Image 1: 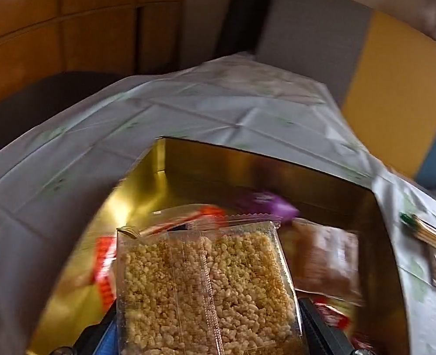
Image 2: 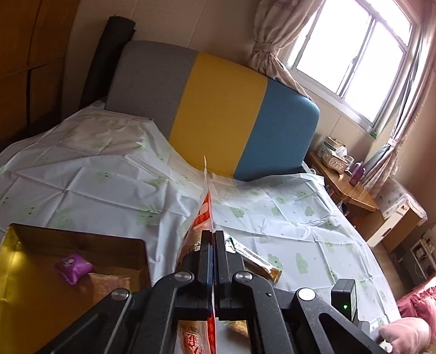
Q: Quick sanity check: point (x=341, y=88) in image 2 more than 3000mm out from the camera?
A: Nope.
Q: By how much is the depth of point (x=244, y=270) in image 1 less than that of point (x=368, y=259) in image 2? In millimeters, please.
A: 499
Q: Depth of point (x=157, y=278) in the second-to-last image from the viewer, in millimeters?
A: 102
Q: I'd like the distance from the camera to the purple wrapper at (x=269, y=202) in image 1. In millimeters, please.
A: 276
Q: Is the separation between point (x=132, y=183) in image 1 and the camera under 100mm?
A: Nope.
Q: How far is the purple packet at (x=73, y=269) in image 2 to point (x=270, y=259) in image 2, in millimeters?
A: 425
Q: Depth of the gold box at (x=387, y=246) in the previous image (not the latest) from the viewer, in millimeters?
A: 233
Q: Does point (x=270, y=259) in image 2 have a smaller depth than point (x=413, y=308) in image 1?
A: Nope.
